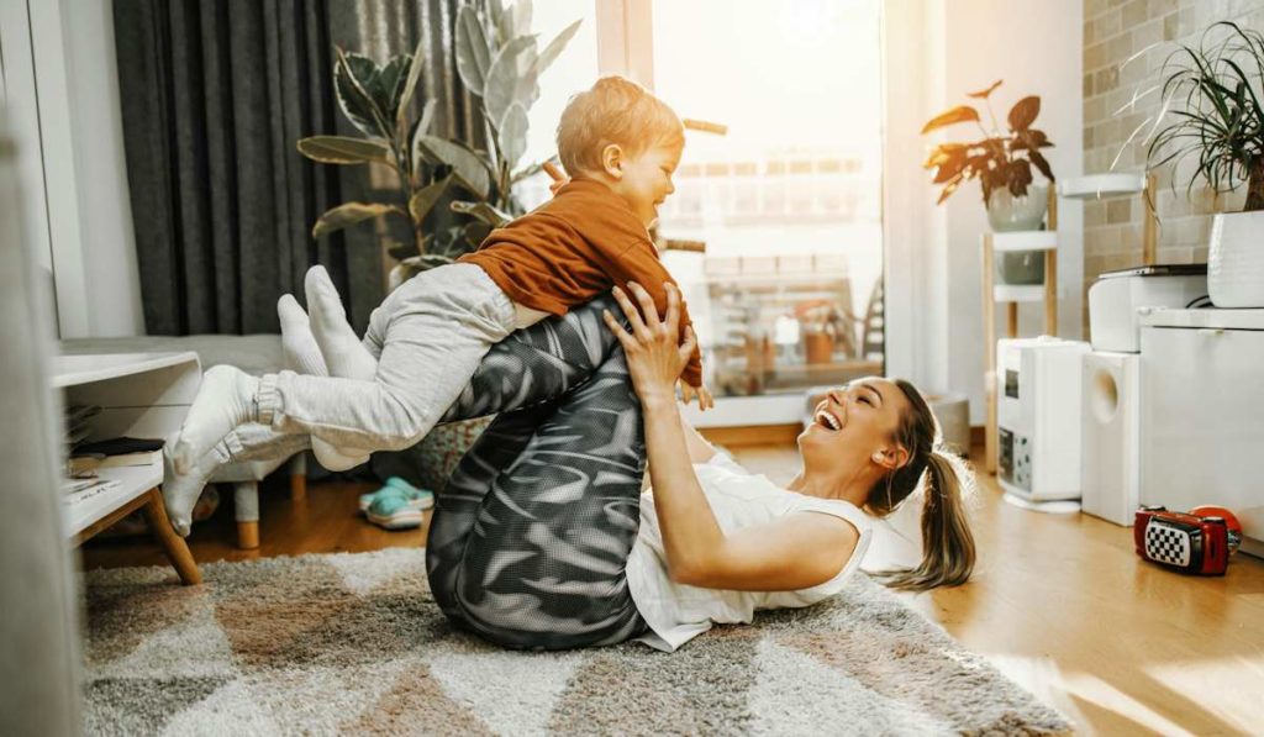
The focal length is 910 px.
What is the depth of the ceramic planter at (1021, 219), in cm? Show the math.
Opposite edges: (1033, 184), (1033, 284)
Physical span across the line of sight ≈ 31.7 cm
Apparent span = 284 - 184 = 100 px
Depth = focal length × physical span / apparent span = 910 × 31.7 / 100 = 288.5 cm
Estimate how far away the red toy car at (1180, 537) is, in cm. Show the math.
Opposite edges: (1133, 541), (1242, 541)
Physical span across the line of sight ≈ 22.9 cm
Apparent span = 1242 - 1133 = 109 px
Depth = focal length × physical span / apparent span = 910 × 22.9 / 109 = 191.2 cm
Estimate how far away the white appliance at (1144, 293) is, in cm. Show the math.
Opposite edges: (1087, 297), (1207, 297)
Physical span across the line of sight ≈ 30.7 cm
Apparent span = 1207 - 1087 = 120 px
Depth = focal length × physical span / apparent span = 910 × 30.7 / 120 = 232.8 cm
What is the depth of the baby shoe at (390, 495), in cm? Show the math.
Opposite edges: (361, 496), (434, 496)
Physical span across the line of sight ≈ 21.4 cm
Apparent span = 434 - 361 = 73 px
Depth = focal length × physical span / apparent span = 910 × 21.4 / 73 = 266.8 cm
